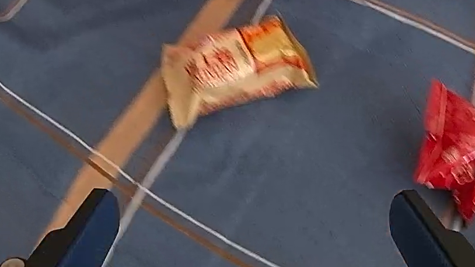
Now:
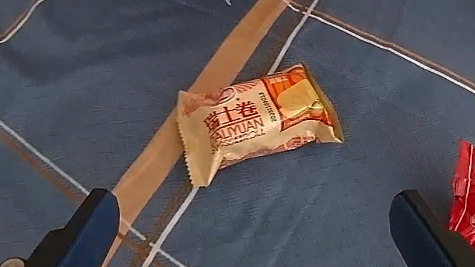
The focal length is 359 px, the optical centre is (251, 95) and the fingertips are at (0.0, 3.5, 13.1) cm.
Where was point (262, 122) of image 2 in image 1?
[237, 66]
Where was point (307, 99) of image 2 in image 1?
[280, 46]
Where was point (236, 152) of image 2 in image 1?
[215, 95]
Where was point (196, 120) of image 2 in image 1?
[178, 69]
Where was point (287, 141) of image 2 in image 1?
[264, 86]
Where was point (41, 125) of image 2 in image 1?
[39, 87]
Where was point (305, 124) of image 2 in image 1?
[280, 69]
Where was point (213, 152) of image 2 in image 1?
[193, 94]
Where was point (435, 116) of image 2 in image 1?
[412, 63]
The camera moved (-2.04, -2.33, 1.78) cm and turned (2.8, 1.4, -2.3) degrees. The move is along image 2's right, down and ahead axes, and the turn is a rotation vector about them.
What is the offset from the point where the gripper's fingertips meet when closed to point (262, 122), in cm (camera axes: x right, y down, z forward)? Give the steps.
Match in image 1: (237, 66)
Lens distortion: small
Without the rotation = (237, 66) rotated by (-2.8, -1.4, 2.3) degrees = (229, 83)
Parallax in y = 83 - 122 = -39 px
Pixels from centre = 83 - 95 = -12 px
Depth = (focal length × move down - pixels from centre × move ahead) / parallax = (359 × (-2.33) - (-12) × 1.78) / (-39) = (-836.47 - (-21.36)) / (-39) = -815.11 / (-39) = 20.9 cm
Right of the camera = (x - centre x) × depth / focal length = (262 - 251) × 20.9 / 359 = 0.6 cm
Down from the camera = (y - centre y) × depth / focal length = (122 - 95) × 20.9 / 359 = 1.6 cm
Offset = (right, down, depth) - fingertips = (0.6, 1.6, 20.9) - (0.0, 3.5, 13.1) = (0.6, -1.9, 7.8) cm
If I closed now, would that point be between the fingertips? no
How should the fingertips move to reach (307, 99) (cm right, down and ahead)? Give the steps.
Match in image 1: (280, 46)
Lens distortion: small
Without the rotation = (280, 46) rotated by (-2.8, -1.4, 2.3) degrees = (273, 65)
Parallax in x = 273 - 307 = -34 px
Pixels from centre = 273 - 251 = 22 px
Depth = (focal length × move right - pixels from centre × move ahead) / parallax = (359 × (-2.04) - 22 × 1.78) / (-34) = (-732.36 - 39.16) / (-34) = -771.52 / (-34) = 22.7 cm
Right of the camera = (x - centre x) × depth / focal length = (307 - 251) × 22.7 / 359 = 3.5 cm
Down from the camera = (y - centre y) × depth / focal length = (99 - 95) × 22.7 / 359 = 0.3 cm
Offset = (right, down, depth) - fingertips = (3.5, 0.3, 22.7) - (0.0, 3.5, 13.1) = (3.5, -3.2, 9.6) cm
If I closed now, would that point be between the fingertips? no
